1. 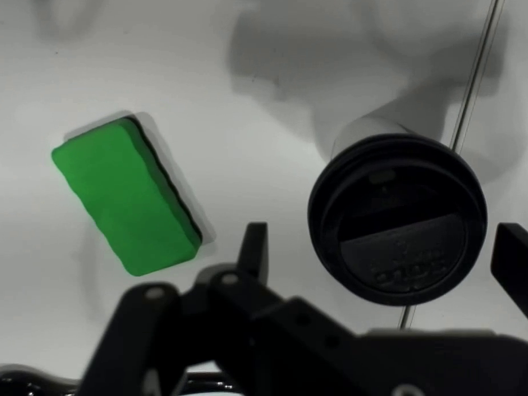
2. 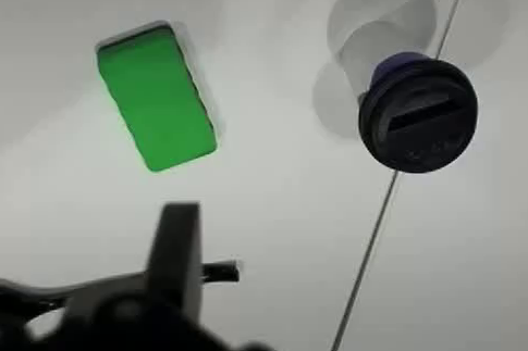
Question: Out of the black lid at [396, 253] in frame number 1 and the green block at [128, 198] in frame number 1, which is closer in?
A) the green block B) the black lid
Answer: B)

